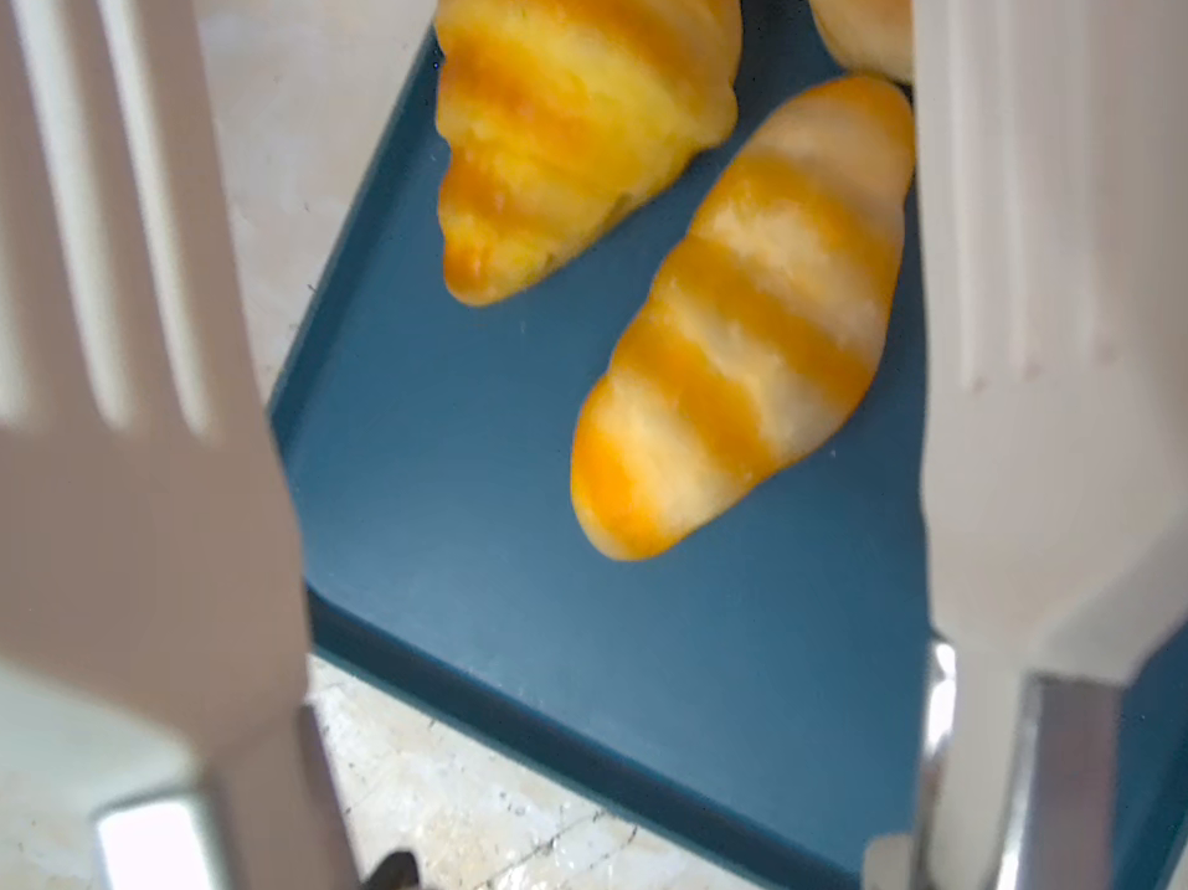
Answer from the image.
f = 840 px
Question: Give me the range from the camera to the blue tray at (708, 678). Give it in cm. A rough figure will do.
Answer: 23 centimetres

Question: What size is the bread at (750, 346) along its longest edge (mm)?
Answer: 128 millimetres

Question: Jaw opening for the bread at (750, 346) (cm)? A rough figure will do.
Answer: 6 centimetres

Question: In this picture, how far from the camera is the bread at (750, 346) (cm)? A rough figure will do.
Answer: 20 centimetres

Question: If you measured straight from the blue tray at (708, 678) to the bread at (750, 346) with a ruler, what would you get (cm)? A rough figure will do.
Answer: 9 centimetres

